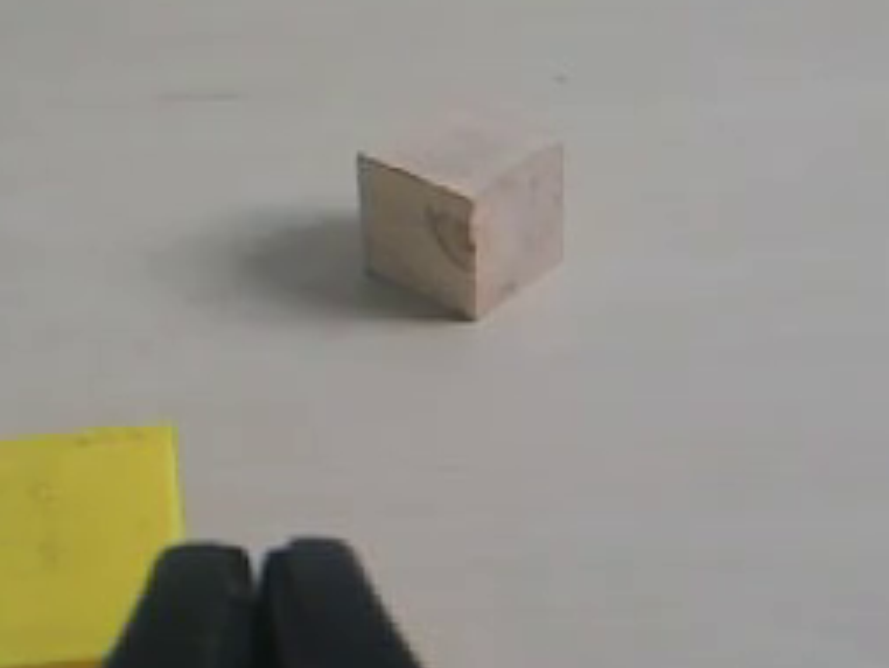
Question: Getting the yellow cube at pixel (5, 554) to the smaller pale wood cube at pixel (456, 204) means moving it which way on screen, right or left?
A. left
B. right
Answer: B

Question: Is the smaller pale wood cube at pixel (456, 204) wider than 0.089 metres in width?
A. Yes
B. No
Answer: B

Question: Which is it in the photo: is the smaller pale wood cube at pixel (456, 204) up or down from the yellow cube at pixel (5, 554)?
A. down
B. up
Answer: B

